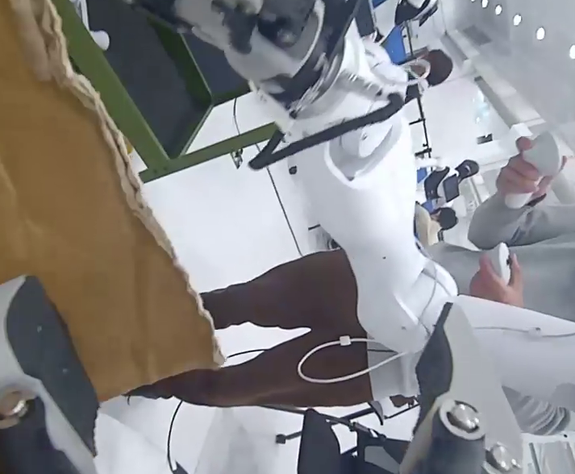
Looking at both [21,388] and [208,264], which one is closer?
[21,388]

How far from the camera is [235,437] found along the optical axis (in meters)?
1.69

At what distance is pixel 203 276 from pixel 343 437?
1.10 m

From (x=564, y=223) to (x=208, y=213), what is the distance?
152.7 cm

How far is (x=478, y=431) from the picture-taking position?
0.08m

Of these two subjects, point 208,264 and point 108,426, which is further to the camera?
point 208,264

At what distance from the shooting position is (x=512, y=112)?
551.1cm

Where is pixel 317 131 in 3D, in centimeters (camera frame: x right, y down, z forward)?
(2.1, -7.7, 29.8)

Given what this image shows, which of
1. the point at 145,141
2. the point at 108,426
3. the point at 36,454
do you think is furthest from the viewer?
the point at 145,141

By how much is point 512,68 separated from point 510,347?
22.026 feet

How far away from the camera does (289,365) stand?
2.750ft

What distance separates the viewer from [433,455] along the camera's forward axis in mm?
72

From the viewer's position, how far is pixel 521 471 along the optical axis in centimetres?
7.7

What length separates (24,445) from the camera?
0.06 m

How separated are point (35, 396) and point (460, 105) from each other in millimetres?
6397

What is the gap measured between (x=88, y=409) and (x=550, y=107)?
646.4 cm

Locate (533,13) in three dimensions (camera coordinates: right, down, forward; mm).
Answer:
(3300, -3000, 5648)

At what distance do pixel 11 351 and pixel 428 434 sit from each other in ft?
0.29

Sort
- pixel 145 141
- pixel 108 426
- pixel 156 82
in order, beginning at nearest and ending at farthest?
pixel 108 426 → pixel 145 141 → pixel 156 82

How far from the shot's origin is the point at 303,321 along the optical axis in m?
0.85

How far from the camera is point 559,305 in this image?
756 millimetres

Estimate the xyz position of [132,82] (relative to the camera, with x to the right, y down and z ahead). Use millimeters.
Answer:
(-332, -332, 837)

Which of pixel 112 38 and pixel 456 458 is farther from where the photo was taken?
pixel 112 38
